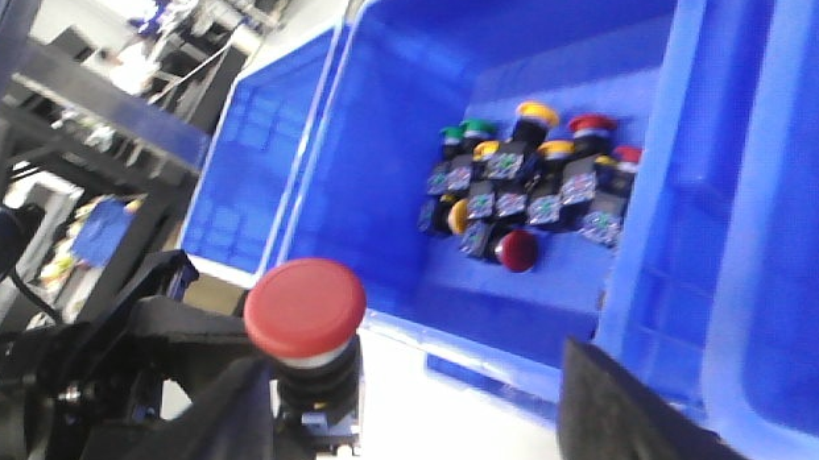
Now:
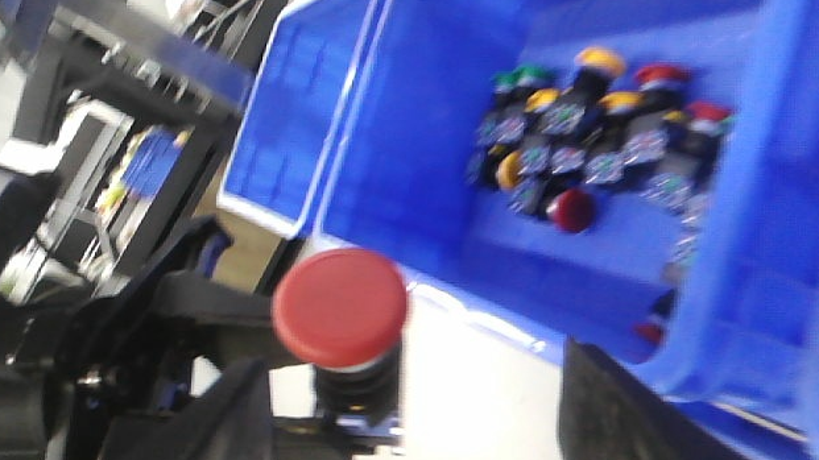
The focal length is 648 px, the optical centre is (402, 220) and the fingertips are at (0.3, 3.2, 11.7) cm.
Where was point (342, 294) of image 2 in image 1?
[304, 296]
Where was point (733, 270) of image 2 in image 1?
[649, 283]
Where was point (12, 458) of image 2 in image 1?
out of view
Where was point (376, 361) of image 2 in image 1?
[337, 354]
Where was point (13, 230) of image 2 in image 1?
out of view
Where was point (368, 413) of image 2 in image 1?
[329, 410]
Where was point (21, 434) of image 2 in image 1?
[1, 450]
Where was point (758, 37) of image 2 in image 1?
[660, 80]
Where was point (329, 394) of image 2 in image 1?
[293, 395]
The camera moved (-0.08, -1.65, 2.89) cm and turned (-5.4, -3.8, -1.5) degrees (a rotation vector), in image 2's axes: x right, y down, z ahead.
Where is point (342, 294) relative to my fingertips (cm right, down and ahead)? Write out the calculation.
In image 1: (304, 296)
Lens distortion: small
With the camera's turn undone = (304, 296) rotated by (5.4, 3.8, 1.5) degrees = (347, 232)
Disparity in y = 232 - 294 = -62 px
Pixels from centre = 232 - 220 = 12 px
Depth = (focal length * move down - pixels from centre * move ahead) / disparity = (648 * (-1.65) - 12 * 2.89) / (-62) = (-1069.2 - 34.68) / (-62) = -1103.88 / (-62) = 17.8 cm
Right of the camera = (x - centre x) * depth / focal length = (342 - 402) * 17.8 / 648 = -1.6 cm
Down from the camera = (y - centre y) * depth / focal length = (294 - 220) * 17.8 / 648 = 2.0 cm
Offset = (right, down, depth) - fingertips = (-1.6, 2.0, 17.8) - (0.3, 3.2, 11.7) = (-1.9, -1.2, 6.1) cm
Between the fingers? no
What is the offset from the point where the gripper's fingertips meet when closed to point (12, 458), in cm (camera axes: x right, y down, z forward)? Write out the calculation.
In image 1: out of view, so can't triangulate
Depth: about 22.8 cm
Right of the camera = (x - centre x) * depth / focal length = (12 - 402) * 22.8 / 648 = -13.7 cm
Down from the camera = (y - centre y) * depth / focal length = (458 - 220) * 22.8 / 648 = 8.4 cm
Offset = (right, down, depth) - fingertips = (-13.7, 8.4, 22.8) - (0.3, 3.2, 11.7) = (-14.0, 5.2, 11.1) cm
Between the fingers? no
